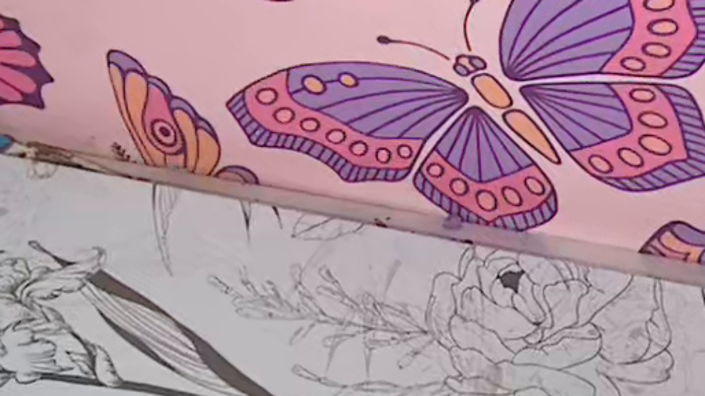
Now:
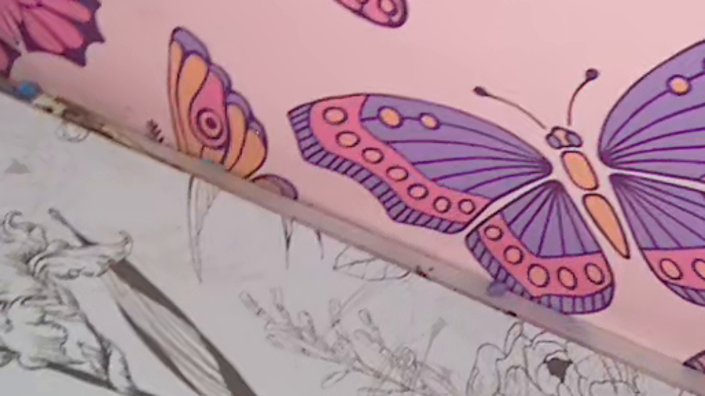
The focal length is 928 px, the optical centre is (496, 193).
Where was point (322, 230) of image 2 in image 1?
[280, 205]
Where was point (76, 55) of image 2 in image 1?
[34, 99]
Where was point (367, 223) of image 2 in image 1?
[323, 190]
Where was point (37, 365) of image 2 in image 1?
[32, 378]
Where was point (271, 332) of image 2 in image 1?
[239, 305]
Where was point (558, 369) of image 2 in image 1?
[511, 280]
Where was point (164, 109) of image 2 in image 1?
[121, 129]
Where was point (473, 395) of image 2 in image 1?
[432, 321]
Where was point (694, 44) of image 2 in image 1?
out of view
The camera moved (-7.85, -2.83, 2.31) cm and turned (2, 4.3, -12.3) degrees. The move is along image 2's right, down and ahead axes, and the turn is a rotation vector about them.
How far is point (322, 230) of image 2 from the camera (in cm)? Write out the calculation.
Same point in image 1: (280, 205)
Lens distortion: small
Without the rotation = (280, 205) rotated by (-2, -4.3, 12.3) degrees = (205, 183)
Disparity in x = 205 - 322 = -117 px
Pixels from centre = 205 - 496 = -291 px
Depth = (focal length × move right - pixels from centre × move ahead) / disparity = (928 × (-7.85) - (-291) × 2.31) / (-117) = (-7284.8 - (-672.21)) / (-117) = -6612.59 / (-117) = 56.5 cm
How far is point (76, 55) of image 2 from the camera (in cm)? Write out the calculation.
Same point in image 1: (34, 99)
Lens distortion: small, but non-square pixels can throw off triangulation
Depth by eye ≈ 59.9 cm
